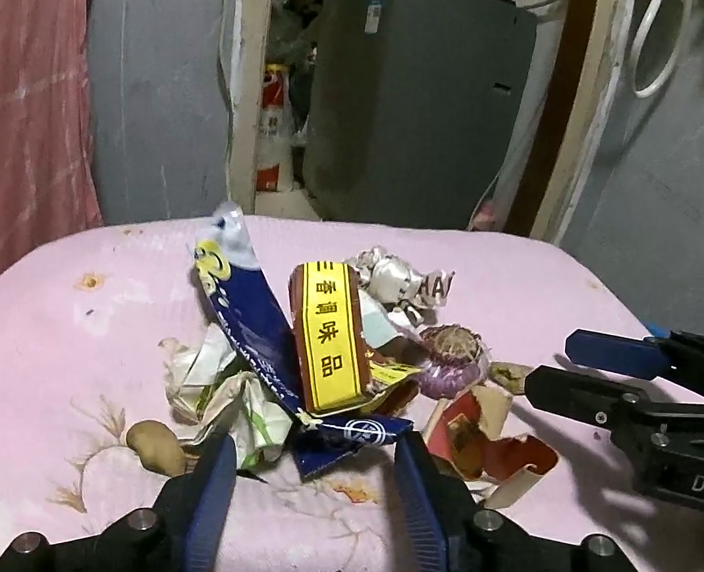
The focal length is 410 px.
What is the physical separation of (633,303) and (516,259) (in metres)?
0.73

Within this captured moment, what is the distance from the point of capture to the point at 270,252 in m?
0.24

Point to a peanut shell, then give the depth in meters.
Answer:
(157, 445), 0.112 meters

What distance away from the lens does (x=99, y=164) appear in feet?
1.65

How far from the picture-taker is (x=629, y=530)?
113mm

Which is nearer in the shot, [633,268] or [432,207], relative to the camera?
[633,268]

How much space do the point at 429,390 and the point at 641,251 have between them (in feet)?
2.89

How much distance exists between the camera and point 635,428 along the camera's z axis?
10.6cm

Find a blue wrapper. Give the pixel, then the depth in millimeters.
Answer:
[242,316], 147 millimeters

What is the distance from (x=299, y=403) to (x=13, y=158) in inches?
12.27

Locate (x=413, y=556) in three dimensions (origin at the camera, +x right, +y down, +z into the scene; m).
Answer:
(0.020, 0.078, 0.099)

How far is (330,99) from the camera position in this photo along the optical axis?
1221 millimetres

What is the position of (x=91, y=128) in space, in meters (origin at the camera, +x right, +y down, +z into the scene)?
(-0.367, -0.245, 0.468)

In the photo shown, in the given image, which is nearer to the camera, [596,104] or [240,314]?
[240,314]

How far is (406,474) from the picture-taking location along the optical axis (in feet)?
0.33

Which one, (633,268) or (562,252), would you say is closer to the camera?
(562,252)

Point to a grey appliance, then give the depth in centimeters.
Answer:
[413, 92], 97.2 centimeters

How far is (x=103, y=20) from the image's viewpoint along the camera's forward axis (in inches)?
15.21

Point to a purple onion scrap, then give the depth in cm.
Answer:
[451,359], 17.6 cm

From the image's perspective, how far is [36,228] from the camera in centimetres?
28.9

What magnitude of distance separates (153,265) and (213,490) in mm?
146

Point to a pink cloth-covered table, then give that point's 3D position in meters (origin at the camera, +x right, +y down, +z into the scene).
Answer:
(45, 356), at (-0.130, 0.026, 0.134)
